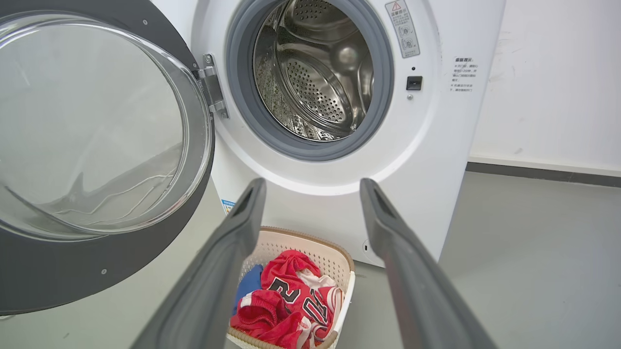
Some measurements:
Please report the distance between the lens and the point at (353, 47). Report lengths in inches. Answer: 28.6in
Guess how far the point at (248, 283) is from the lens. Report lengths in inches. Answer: 22.3in
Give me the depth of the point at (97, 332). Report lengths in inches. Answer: 22.2in
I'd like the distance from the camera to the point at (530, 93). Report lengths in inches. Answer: 30.0in
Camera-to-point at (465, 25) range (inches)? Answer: 11.9in
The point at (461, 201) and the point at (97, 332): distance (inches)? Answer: 44.6in
